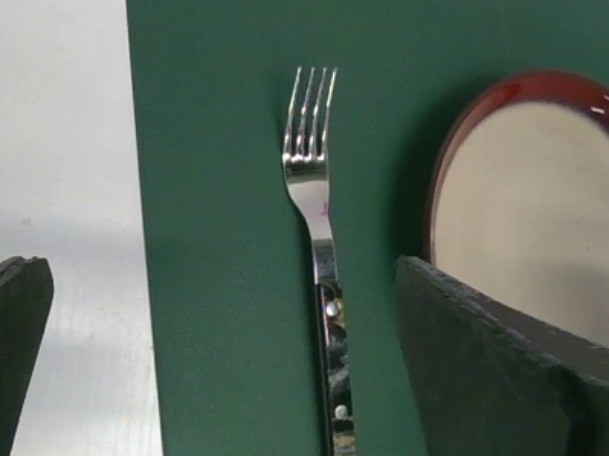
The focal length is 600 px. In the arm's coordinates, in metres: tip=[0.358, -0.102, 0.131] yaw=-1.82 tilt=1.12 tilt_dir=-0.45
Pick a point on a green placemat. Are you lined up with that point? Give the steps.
Green placemat: pixel (223, 31)
Where the gripper would land, going straight down: (118, 289)
Gap right in the picture ≈ 0.045 m
Gap up in the picture ≈ 0.122 m
Picture right, in the arm's axes = (cos(yaw), sin(yaw)) = (cos(-1.82), sin(-1.82)) = (-0.247, -0.969)
Picture up, in the arm's axes = (-sin(yaw), cos(yaw)) = (0.969, -0.247)
Move = gap right * picture right + gap up * picture up = 0.045 * (-0.247, -0.969) + 0.122 * (0.969, -0.247) = (0.107, -0.074) m
Goal = tip + move = (0.358, -0.102) + (0.107, -0.074) = (0.465, -0.176) m
Distance to move = sqrt(0.107^2 + (-0.074)^2) = 0.130 m
Lined up (within 0.02 m)? 0.130 >= 0.02, so no
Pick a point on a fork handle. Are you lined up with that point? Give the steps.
Fork handle: pixel (339, 412)
Where the gripper would land, going straight down: (118, 289)
Gap right in the picture ≈ 0.101 m
Gap up in the picture ≈ -0.054 m
Picture right, in the arm's axes = (cos(yaw), sin(yaw)) = (cos(-1.82), sin(-1.82)) = (-0.247, -0.969)
Picture up, in the arm's axes = (-sin(yaw), cos(yaw)) = (0.969, -0.247)
Move = gap right * picture right + gap up * picture up = 0.101 * (-0.247, -0.969) + (-0.054) * (0.969, -0.247) = (-0.077, -0.085) m
Goal = tip + move = (0.358, -0.102) + (-0.077, -0.085) = (0.281, -0.187) m
Distance to move = sqrt((-0.077)^2 + (-0.085)^2) = 0.115 m
Lined up (within 0.02 m)? 0.115 >= 0.02, so no
